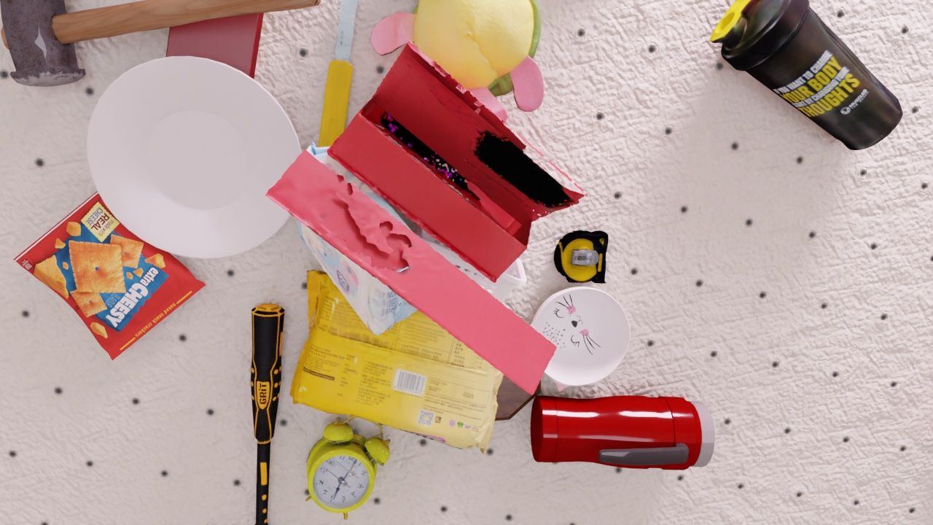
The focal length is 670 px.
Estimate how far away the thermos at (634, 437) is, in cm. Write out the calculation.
Edge pixels: (530, 428), (714, 434)
Physical span across the view ≈ 21.2 cm
Span in pixels = √((714 - 530)² + (434 - 428)²) = 184 px
Depth = focal length × physical span / span in pixels = 670 × 21.2 / 184 = 77.2 cm
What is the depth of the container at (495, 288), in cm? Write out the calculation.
Edge pixels: (420, 230), (507, 298)
Physical span across the view ≈ 12.1 cm
Span in pixels = √((507 - 420)² + (298 - 230)²) = 110 px
Depth = focal length × physical span / span in pixels = 670 × 12.1 / 110 = 73.7 cm
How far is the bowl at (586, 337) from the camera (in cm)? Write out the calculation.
Edge pixels: (580, 286), (580, 386)
Physical span across the view ≈ 11.5 cm
Span in pixels = 386 - 286 = 100 px
Depth = focal length × physical span / span in pixels = 670 × 11.5 / 100 = 77.0 cm
